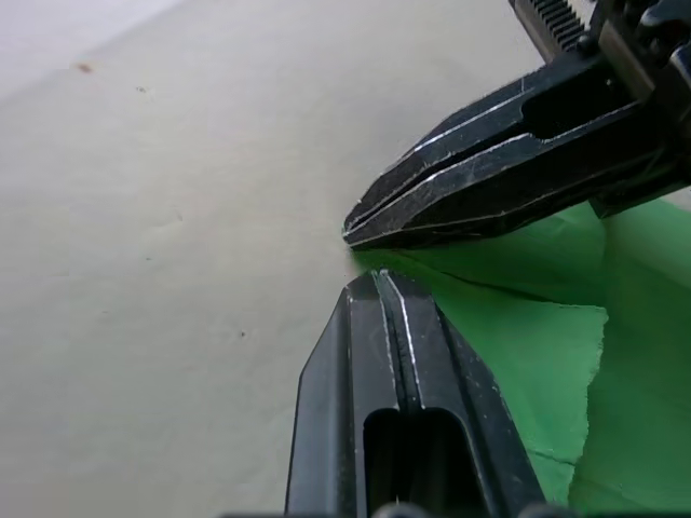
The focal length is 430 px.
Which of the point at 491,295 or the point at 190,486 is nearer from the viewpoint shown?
the point at 190,486

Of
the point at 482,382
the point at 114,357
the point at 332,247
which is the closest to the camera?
the point at 482,382

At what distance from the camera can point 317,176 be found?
126mm

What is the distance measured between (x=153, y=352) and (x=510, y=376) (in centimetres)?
7.6

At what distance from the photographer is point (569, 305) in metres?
0.107

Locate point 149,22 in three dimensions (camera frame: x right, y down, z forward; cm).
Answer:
(-7.3, -8.7, 15.6)

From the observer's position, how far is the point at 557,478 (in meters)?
0.082

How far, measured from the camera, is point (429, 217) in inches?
3.96

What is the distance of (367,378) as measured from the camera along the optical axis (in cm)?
6.2

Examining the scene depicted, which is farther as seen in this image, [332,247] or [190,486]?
[332,247]

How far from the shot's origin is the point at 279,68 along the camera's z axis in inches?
5.92

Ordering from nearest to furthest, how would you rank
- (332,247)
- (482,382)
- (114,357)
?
(482,382), (114,357), (332,247)

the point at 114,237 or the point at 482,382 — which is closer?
the point at 482,382

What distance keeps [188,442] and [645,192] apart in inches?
4.78

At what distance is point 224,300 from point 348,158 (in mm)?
60

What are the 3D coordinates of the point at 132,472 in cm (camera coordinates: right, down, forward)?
(-4.0, 4.0, 7.8)

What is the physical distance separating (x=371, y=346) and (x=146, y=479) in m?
0.051

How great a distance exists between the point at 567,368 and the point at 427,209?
1.88 inches

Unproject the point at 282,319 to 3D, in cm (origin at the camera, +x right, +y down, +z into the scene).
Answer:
(-1.5, 1.5, 10.0)

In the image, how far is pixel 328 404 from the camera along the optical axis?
0.197 ft

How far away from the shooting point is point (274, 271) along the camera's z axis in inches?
4.20

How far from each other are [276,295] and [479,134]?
6.0 cm

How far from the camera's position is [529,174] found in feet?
0.298
